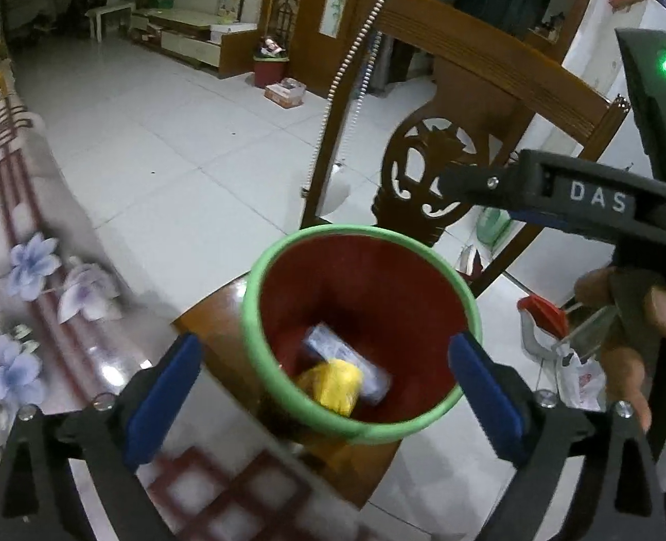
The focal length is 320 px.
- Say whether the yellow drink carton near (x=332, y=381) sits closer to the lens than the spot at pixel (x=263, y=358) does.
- No.
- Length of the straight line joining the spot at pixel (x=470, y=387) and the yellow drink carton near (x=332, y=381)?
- 252 mm.
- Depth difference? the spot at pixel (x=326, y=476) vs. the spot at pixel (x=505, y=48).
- 103 mm.
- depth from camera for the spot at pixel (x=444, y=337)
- 367 mm.
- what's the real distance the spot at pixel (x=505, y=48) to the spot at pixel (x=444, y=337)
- 394 mm.
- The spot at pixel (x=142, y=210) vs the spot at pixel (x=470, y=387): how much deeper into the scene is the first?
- 1025 mm.
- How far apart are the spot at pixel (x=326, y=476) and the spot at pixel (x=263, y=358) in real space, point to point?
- 294 mm.
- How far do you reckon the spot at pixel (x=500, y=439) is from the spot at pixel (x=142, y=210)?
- 1366 mm.
